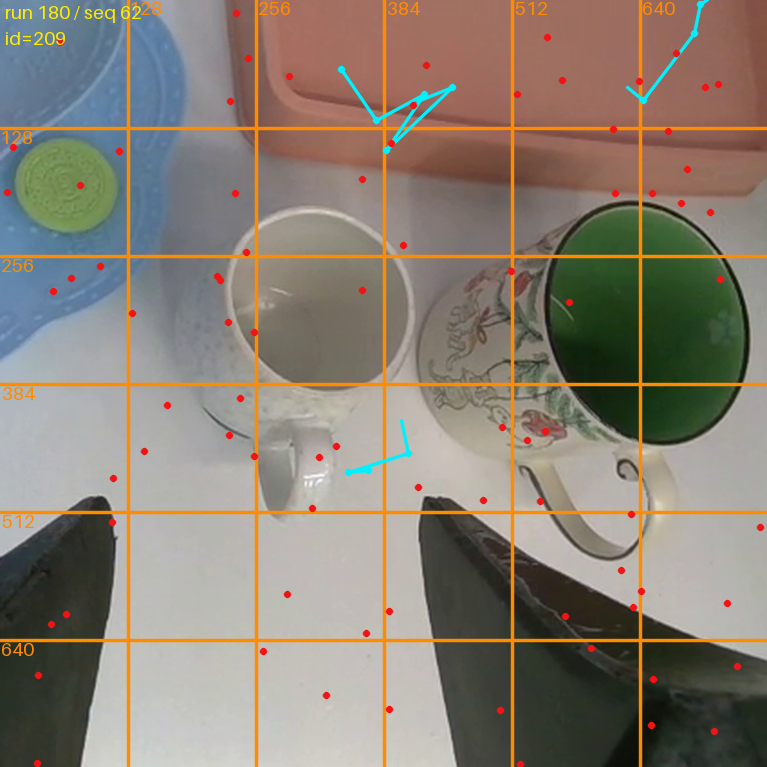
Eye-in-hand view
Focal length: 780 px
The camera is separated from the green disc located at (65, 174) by 0.354 meters.
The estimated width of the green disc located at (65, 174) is 0.046 meters.
